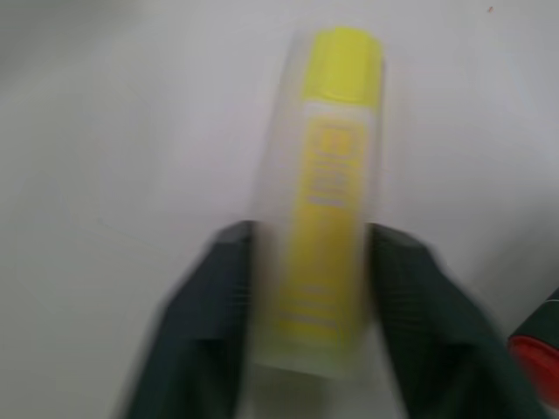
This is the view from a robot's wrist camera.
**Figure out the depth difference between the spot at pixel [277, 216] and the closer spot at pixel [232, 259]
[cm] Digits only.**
2.0

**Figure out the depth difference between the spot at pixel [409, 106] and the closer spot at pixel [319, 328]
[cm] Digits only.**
4.7

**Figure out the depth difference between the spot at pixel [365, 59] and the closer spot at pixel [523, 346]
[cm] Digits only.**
2.6

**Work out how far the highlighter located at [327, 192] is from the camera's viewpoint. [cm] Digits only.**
9.1

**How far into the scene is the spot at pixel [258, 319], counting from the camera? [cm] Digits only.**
8.2

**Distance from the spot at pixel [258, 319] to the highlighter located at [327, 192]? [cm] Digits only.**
3.7

